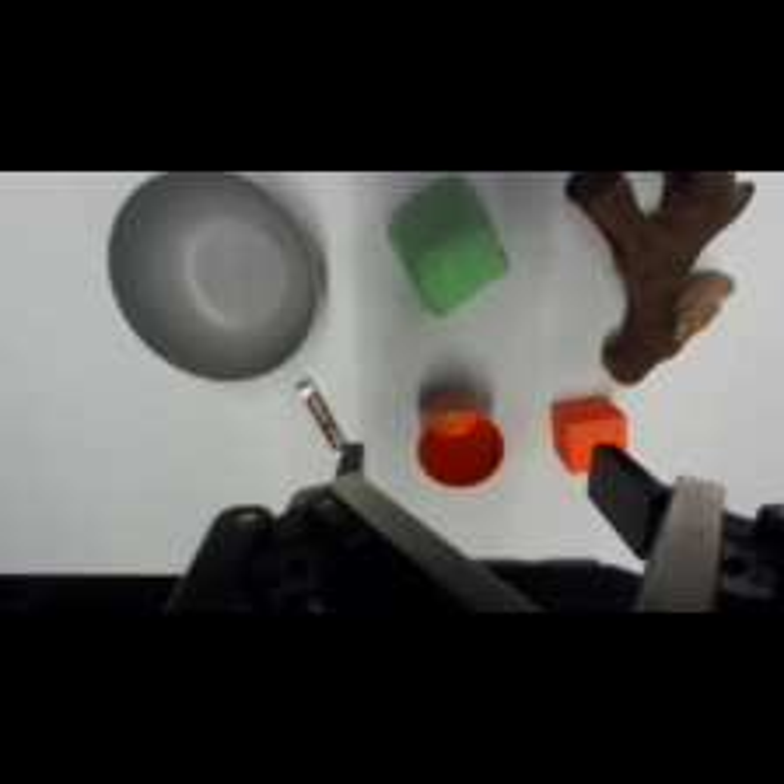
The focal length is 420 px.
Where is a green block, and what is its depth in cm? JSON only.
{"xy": [446, 243], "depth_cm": 35.3}
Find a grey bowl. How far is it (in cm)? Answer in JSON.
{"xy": [204, 267], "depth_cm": 39.8}
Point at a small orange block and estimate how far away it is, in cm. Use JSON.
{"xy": [579, 425], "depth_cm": 40.3}
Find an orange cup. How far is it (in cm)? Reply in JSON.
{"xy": [460, 446], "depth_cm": 43.7}
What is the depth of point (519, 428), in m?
0.459
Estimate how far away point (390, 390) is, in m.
0.447
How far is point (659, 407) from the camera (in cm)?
44.7
